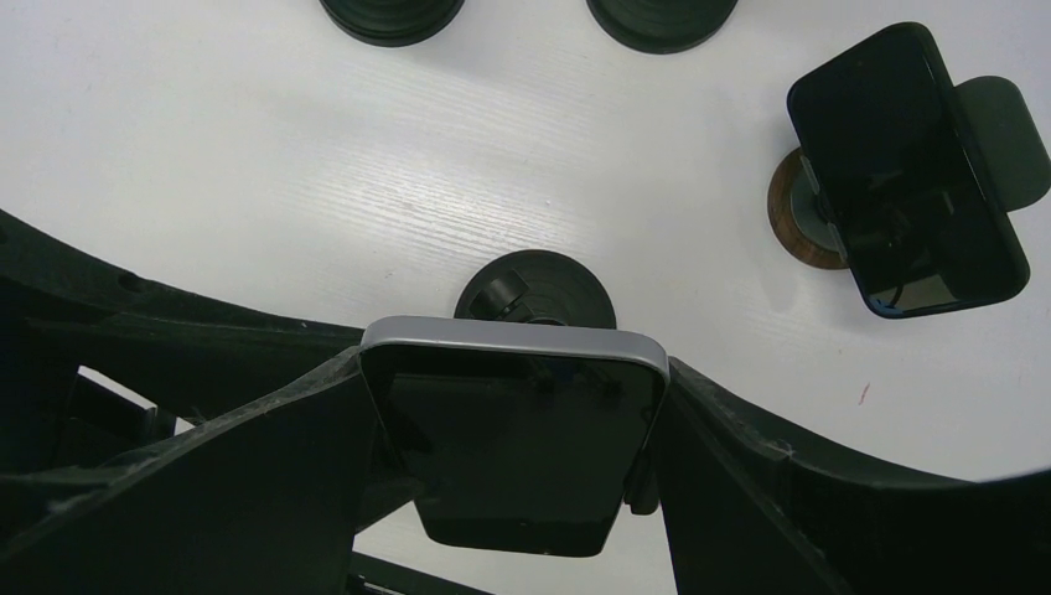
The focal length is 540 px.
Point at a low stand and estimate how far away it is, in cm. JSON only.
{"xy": [990, 96], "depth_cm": 25.3}
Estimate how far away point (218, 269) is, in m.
0.379
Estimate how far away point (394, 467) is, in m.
0.150
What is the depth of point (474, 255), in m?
0.379
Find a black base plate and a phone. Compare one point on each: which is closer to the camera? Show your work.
Black base plate: at (567, 298), depth ≈ 36.5 cm
Phone: at (906, 192), depth ≈ 28.3 cm
Depths: 28.3 < 36.5
Answer: phone
